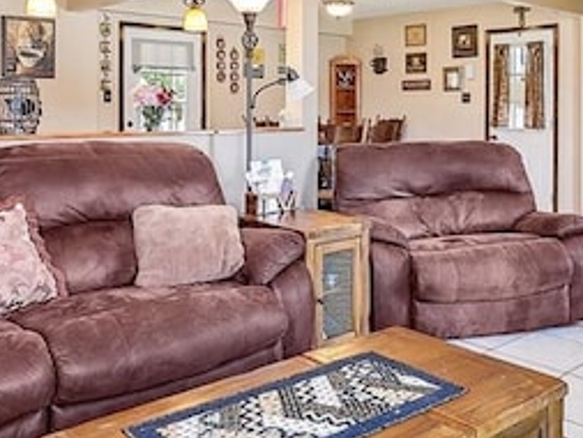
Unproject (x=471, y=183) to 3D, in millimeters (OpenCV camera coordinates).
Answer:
(1175, -235, 4181)

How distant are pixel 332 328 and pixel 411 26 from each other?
5.52 meters

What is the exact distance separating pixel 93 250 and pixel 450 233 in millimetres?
2128

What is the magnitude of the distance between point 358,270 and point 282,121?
113cm

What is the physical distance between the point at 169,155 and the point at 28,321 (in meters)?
1.05

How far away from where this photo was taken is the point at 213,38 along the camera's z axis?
736 cm

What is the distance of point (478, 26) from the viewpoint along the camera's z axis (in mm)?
6969

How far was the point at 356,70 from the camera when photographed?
8590 mm

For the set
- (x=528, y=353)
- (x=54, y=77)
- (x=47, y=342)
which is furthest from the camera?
(x=54, y=77)

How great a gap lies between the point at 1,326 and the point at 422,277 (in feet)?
6.36

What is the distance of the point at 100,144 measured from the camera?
3.08 meters

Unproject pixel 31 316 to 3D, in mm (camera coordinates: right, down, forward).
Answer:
(-835, 303, 2421)

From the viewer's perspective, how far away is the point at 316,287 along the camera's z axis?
3059 millimetres

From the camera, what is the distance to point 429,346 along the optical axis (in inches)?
79.4

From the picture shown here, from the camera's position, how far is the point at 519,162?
168 inches

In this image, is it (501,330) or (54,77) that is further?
(54,77)

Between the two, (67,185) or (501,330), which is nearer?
(67,185)

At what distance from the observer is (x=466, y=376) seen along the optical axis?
178 centimetres

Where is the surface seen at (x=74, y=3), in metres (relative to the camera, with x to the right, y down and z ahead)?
(-2.03, -2.08, 6.50)

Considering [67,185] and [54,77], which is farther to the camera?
[54,77]

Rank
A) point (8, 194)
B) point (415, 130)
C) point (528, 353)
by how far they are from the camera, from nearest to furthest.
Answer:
1. point (8, 194)
2. point (528, 353)
3. point (415, 130)

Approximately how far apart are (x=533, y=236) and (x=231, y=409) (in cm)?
262

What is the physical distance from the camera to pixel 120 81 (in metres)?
6.85
